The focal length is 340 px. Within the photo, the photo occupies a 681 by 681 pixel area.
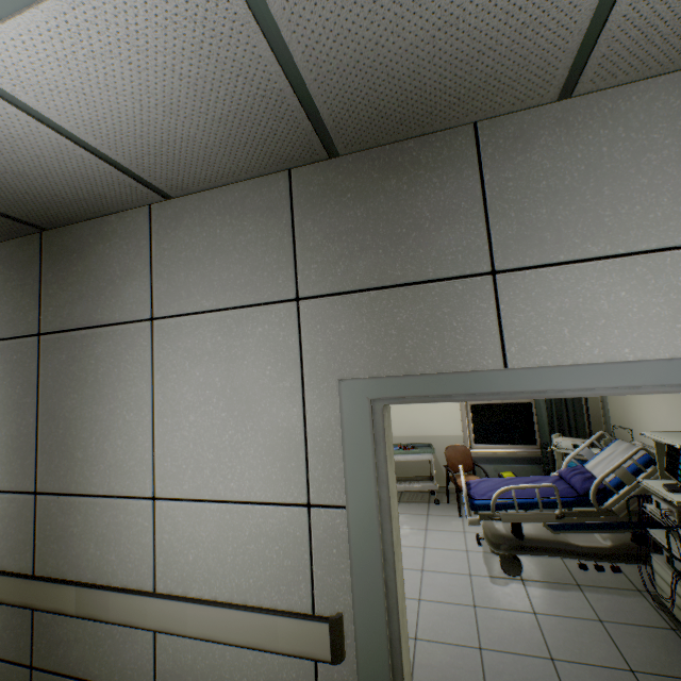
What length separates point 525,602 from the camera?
3160 mm

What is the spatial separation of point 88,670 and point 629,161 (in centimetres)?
367

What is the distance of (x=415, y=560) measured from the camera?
157 inches

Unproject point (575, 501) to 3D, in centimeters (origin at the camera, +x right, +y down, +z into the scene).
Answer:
(234, 160, 339)

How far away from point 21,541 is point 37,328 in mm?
1342

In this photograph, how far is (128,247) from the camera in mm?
2072

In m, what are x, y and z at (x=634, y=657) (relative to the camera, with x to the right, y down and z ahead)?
(2.17, 2.34, 2.52)

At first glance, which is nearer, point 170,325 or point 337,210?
point 337,210

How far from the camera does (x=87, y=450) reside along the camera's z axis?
6.69 ft

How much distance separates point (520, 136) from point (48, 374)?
2.96 metres

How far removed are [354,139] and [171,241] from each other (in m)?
1.18

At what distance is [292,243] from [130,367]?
121 cm

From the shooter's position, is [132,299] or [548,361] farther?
[132,299]

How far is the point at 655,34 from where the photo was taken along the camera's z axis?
3.80 ft

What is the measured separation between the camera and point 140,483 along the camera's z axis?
1.91 m

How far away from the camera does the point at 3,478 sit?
2.22m

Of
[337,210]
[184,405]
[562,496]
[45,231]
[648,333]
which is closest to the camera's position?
[648,333]

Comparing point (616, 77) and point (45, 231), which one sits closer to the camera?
point (616, 77)

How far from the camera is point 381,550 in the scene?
1479 mm

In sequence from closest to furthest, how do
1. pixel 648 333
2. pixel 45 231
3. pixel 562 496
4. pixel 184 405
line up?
pixel 648 333 < pixel 184 405 < pixel 45 231 < pixel 562 496

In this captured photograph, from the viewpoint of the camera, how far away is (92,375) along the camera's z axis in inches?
81.7

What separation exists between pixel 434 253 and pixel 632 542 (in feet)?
12.6

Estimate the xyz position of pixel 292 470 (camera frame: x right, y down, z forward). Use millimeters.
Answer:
(-236, 636, 1661)
